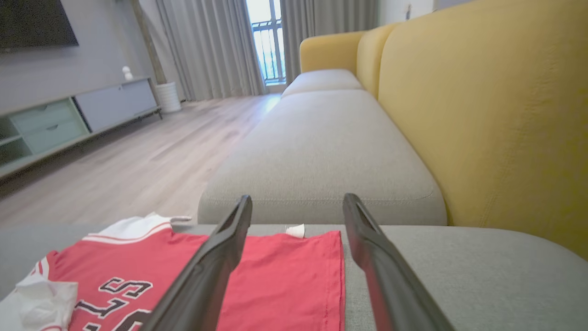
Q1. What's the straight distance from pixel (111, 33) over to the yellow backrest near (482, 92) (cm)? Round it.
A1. 347 cm

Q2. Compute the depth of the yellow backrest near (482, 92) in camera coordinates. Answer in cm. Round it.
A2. 38 cm

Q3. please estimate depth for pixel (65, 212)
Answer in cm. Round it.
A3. 118 cm

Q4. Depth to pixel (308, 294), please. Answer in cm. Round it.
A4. 24 cm

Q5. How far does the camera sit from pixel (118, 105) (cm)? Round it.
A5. 217 cm

